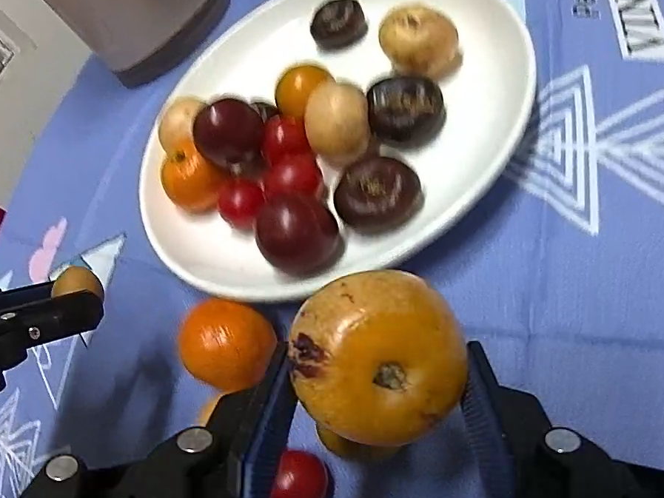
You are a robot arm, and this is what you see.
<question>Assuming grippers parked at each side edge of the image and the closer one picks things up, will the right gripper pick up the white plate seen at 492,90?</question>
<answer>yes</answer>
<question>A vertical partition drawn in the image halfway between the cherry tomato seen at 241,197 and the yellow-tan speckled fruit seen at 377,344 splits the picture in two. Which part holds the yellow-tan speckled fruit seen at 377,344: right or left?</question>
<answer>right</answer>
<question>With the camera looking straight north, which compass direction, west or east, leads from the yellow-tan speckled fruit seen at 377,344 toward the cherry tomato seen at 241,197?</question>
<answer>west</answer>
<question>Sorting by position in the frame with the lowest in the image listed first, which of the yellow-tan speckled fruit seen at 377,344 or the cherry tomato seen at 241,197 comes first?</question>
<answer>the yellow-tan speckled fruit</answer>
